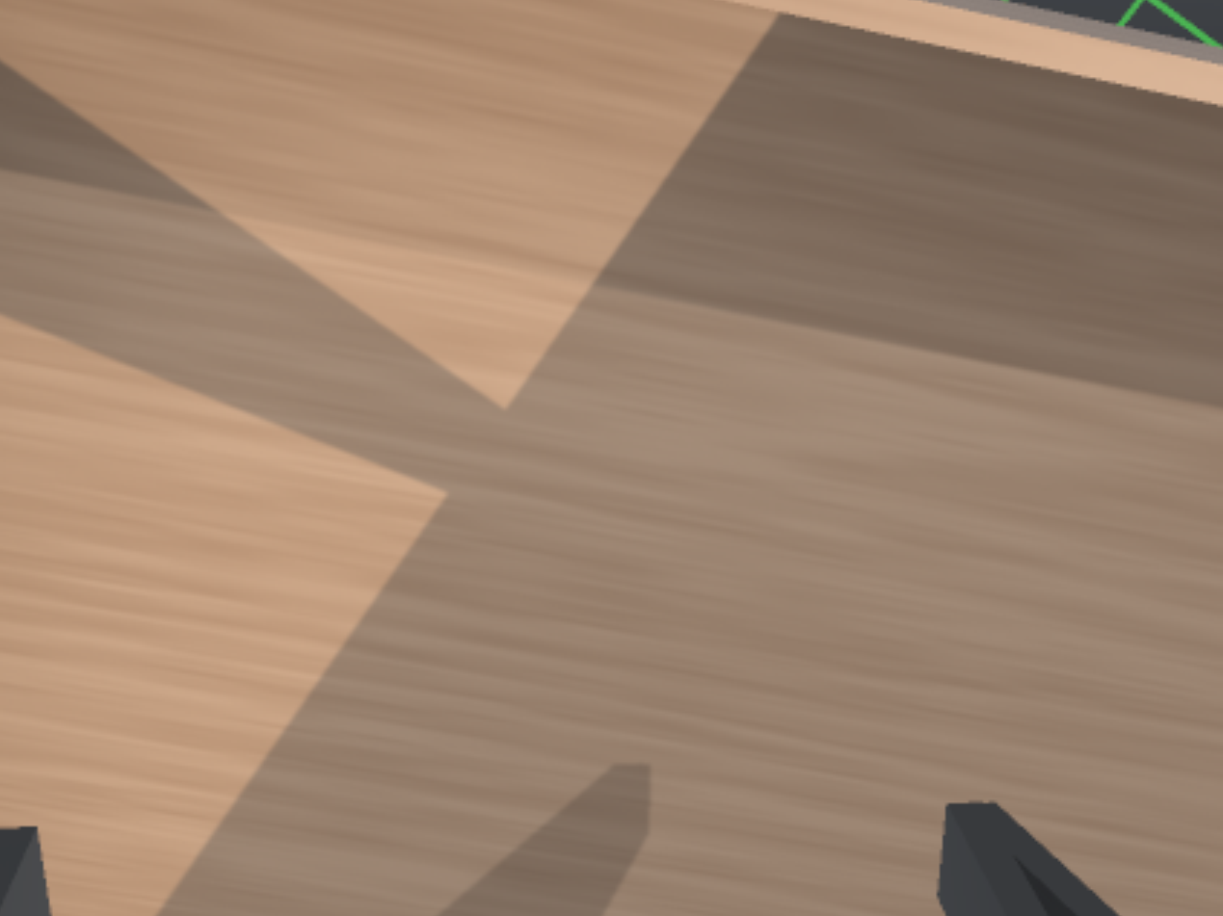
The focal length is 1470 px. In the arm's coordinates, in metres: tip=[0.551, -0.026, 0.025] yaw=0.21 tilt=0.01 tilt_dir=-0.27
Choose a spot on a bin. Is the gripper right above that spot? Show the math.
Bin: at (527, 533)
Where the gripper would land: (479, 621)
Error right in the picture: about 0.006 m
Error up in the picture: about 0.012 m
Picture right, in the arm's axes = (cos(yaw), sin(yaw)) = (cos(0.21), sin(0.21)) = (0.978, 0.208)
Picture up, in the arm's axes = (-sin(yaw), cos(yaw)) = (-0.208, 0.978)
Move = error right * picture right + error up * picture up = 0.006 * (0.978, 0.208) + 0.012 * (-0.208, 0.978) = (0.003, 0.013) m
Goal = tip + move = (0.551, -0.026) + (0.003, 0.013) = (0.554, -0.013) m
Distance to move = sqrt(0.003^2 + 0.013^2) = 0.013 m
Lined up (within 0.02 m)? 0.013 < 0.02, so yes
